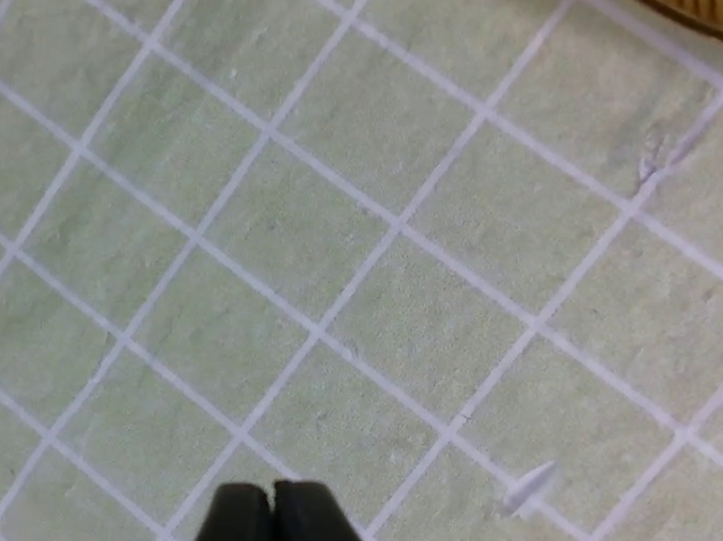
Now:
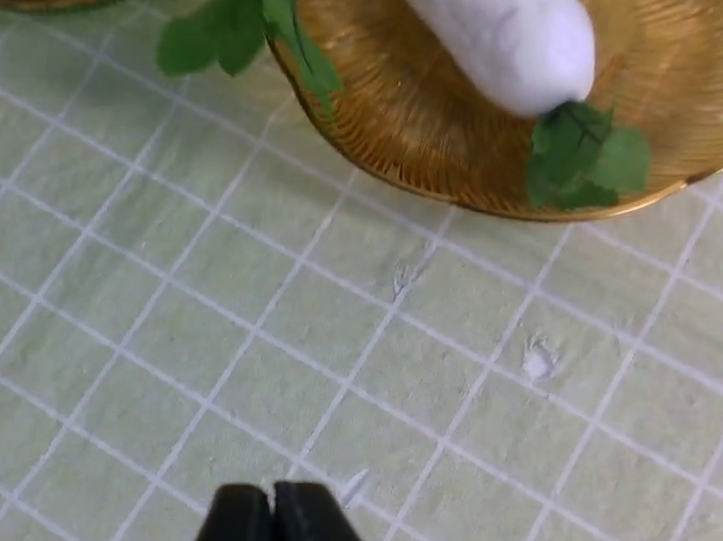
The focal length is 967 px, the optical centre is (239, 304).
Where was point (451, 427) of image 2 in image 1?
[701, 413]
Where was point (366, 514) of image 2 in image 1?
[544, 526]
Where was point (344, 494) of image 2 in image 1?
[514, 492]
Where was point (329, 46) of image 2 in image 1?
out of view
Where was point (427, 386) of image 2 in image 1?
[670, 342]
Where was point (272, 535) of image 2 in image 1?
on the gripper
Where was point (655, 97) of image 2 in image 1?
out of view
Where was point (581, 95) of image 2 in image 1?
out of view
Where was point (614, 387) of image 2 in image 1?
out of view
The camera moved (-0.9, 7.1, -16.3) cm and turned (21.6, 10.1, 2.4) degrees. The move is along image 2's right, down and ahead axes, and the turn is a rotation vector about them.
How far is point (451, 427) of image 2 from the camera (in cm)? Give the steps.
In image 1: (701, 413)
Lens distortion: small
Without the rotation = (701, 413) rotated by (-21.6, -10.1, -2.4) degrees = (556, 778)
Disparity in y = 778 − 427 = 351 px
Pixels from centre = 778 − 304 = 474 px
Depth = (focal length × move down − pixels from centre × move ahead) ÷ disparity = (967 × 7.1 − 474 × (-16.3)) ÷ 351 = (6865.7 − (-7726.2)) ÷ 351 = 14591.9 ÷ 351 = 41.6 cm
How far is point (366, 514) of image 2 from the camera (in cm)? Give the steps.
In image 1: (544, 526)
Lens distortion: small
Without the rotation = (544, 526) rotated by (-21.6, -10.1, -2.4) degrees = (417, 936)
Disparity in y = 936 − 514 = 422 px
Pixels from centre = 936 − 304 = 632 px
Depth = (focal length × move down − pixels from centre × move ahead) ÷ disparity = (967 × 7.1 − 632 × (-16.3)) ÷ 422 = (6865.7 − (-10301.6)) ÷ 422 = 17167.3 ÷ 422 = 40.7 cm
